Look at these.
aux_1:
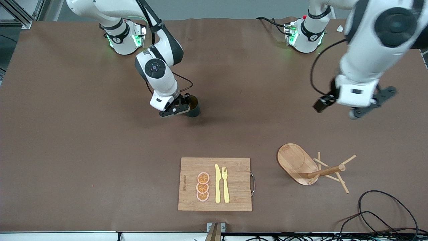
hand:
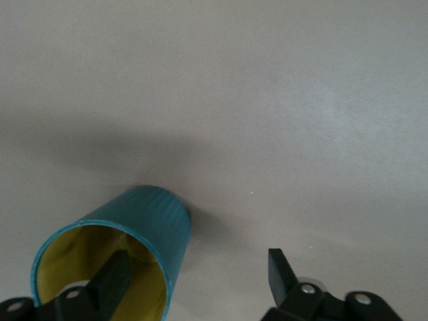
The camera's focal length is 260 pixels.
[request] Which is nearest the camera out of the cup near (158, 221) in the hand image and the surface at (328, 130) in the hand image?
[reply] the cup near (158, 221) in the hand image
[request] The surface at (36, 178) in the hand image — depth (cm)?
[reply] 22.9 cm
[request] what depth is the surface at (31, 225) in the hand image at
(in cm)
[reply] 23.6 cm
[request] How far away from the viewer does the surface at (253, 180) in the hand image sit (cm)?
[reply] 22.0 cm
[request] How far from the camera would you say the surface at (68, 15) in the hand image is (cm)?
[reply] 20.9 cm
